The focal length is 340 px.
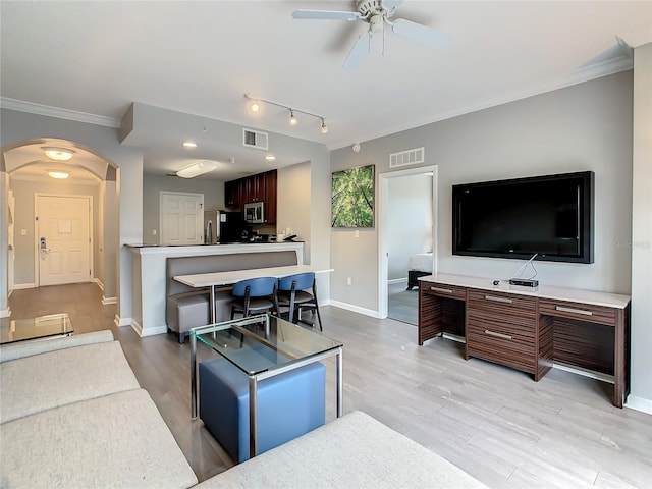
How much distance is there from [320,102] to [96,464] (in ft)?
11.6

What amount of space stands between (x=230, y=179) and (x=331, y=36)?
5895 millimetres

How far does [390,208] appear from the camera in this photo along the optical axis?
745 cm

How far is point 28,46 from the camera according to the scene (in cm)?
259

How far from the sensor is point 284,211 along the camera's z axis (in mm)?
6043

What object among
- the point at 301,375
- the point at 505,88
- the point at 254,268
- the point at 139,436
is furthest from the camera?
the point at 254,268

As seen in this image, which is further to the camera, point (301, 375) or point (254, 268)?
point (254, 268)

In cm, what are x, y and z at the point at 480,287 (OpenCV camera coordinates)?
(148, 42, 322)

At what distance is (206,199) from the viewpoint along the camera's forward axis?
8195 millimetres

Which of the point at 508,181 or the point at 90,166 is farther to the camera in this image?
the point at 90,166

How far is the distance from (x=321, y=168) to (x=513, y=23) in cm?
351

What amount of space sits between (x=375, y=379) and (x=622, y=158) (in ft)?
9.18

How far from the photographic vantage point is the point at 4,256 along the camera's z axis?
193 inches

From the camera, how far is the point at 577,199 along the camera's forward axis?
115 inches

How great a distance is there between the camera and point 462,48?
263cm

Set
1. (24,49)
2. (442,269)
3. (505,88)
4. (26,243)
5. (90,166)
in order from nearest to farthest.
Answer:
1. (24,49)
2. (505,88)
3. (442,269)
4. (90,166)
5. (26,243)

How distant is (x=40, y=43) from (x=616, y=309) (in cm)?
476

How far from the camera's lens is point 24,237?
24.0ft

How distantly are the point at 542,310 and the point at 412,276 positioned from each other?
4.25 m

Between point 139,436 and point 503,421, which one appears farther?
point 503,421

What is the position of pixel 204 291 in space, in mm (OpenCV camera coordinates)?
(-1589, 618, 4383)

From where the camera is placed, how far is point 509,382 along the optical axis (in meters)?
2.91

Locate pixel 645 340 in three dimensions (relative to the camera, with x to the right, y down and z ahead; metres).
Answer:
(2.34, 0.70, 2.46)
